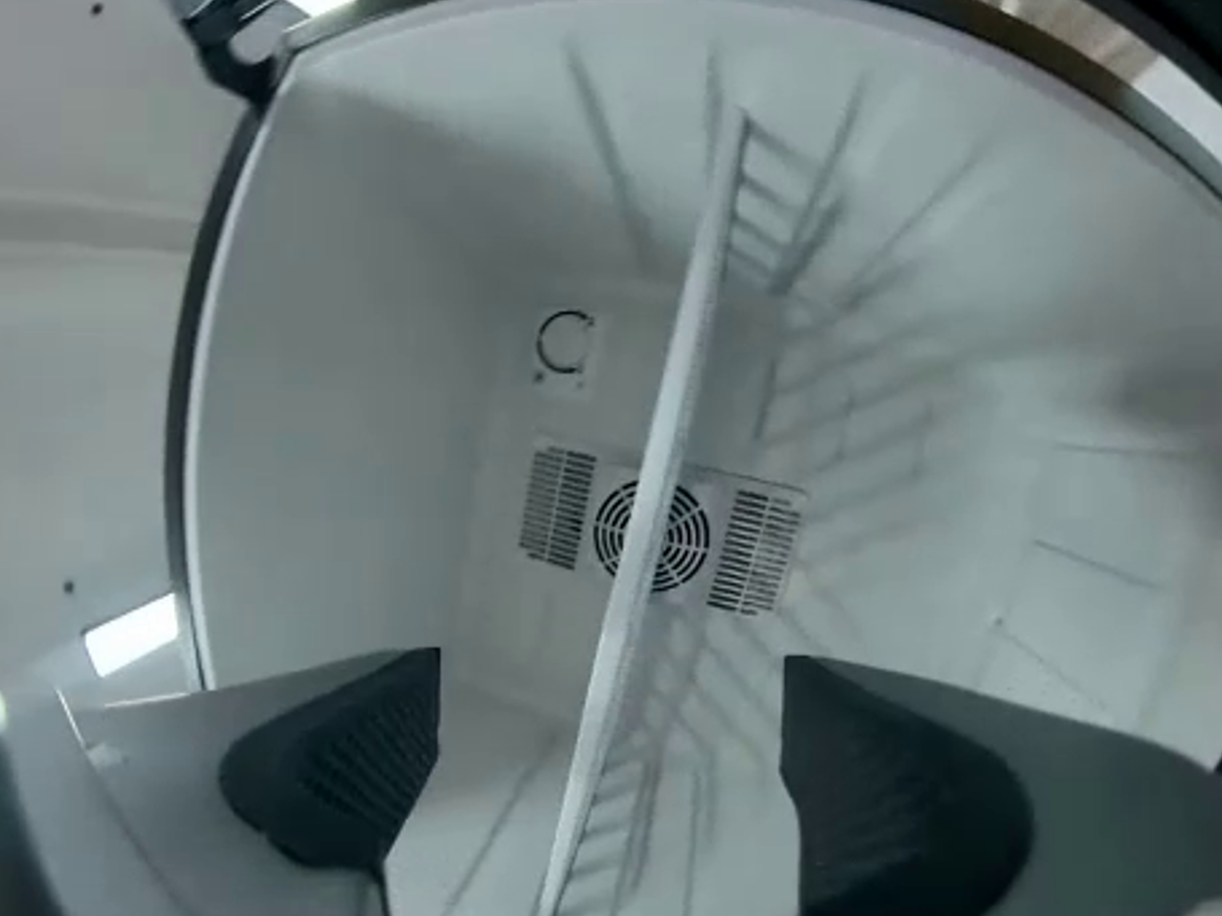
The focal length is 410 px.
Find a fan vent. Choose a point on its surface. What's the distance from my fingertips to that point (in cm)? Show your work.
Where the fingertips would meet: pixel (591, 656), depth ~ 10.7 cm
Fan vent: pixel (557, 498), depth ~ 29.5 cm
Ahead = object depth - fingertip depth = 29.5 - 10.7 = 18.8 cm
Right of the fingertips ~ -3.7 cm
Down from the fingertips ~ -2.9 cm
Distance = sqrt(ahead**2 + right**2 + down**2) = sqrt(18.8**2 + (-3.7)**2 + (-2.9)**2) = 19.4 cm
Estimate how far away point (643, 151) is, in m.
0.128
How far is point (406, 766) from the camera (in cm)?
6.8
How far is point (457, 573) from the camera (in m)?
0.291
